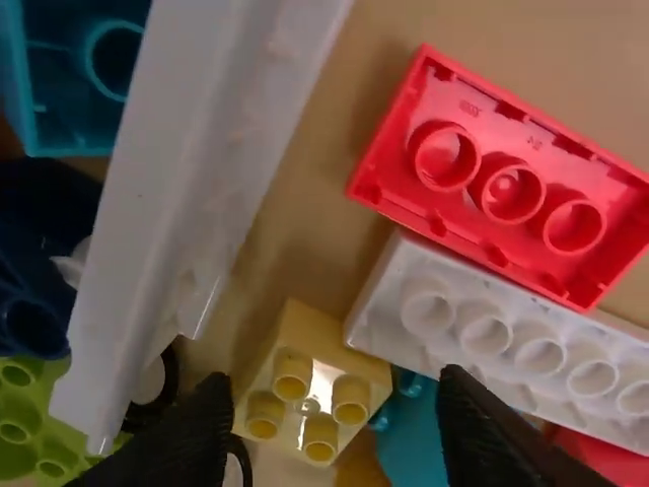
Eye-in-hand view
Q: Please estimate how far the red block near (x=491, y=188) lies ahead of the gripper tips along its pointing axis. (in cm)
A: Approx. 1.3 cm
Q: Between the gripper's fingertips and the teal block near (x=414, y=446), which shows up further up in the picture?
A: The gripper's fingertips
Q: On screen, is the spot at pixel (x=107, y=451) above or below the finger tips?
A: Below
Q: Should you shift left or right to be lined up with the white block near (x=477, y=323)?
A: Right
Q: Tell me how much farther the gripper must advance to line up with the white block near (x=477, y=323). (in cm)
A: Approx. 0.7 cm
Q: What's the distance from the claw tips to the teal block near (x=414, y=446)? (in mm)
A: Approx. 31 mm
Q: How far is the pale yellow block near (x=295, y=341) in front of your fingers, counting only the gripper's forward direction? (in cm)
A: Approx. 0.7 cm
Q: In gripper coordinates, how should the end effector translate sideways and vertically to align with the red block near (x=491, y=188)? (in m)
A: 0.034 m to the right, then 0.046 m up
